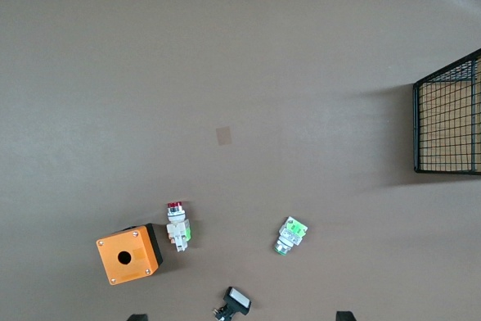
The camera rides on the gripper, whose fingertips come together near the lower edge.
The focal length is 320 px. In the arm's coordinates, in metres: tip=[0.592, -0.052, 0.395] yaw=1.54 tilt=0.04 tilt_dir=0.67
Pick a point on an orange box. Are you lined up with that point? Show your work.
Orange box: pixel (129, 251)
Spot straight below the gripper: (252, 207)
Gap right in the picture: about -0.196 m
Gap up in the picture: about -0.056 m
Picture right, in the arm's axes = (cos(yaw), sin(yaw)) = (cos(1.54), sin(1.54)) = (0.031, 1.000)
Picture up, in the arm's axes = (-sin(yaw), cos(yaw)) = (-1.000, 0.031)
Move = gap right * picture right + gap up * picture up = -0.196 * (0.031, 1.000) + (-0.056) * (-1.000, 0.031) = (0.050, -0.198) m
New position = tip + move = (0.592, -0.052) + (0.050, -0.198) = (0.642, -0.250) m
Distance to move = sqrt(0.050^2 + (-0.198)^2) = 0.204 m
Lined up (within 0.02 m)? 0.204 >= 0.02, so no
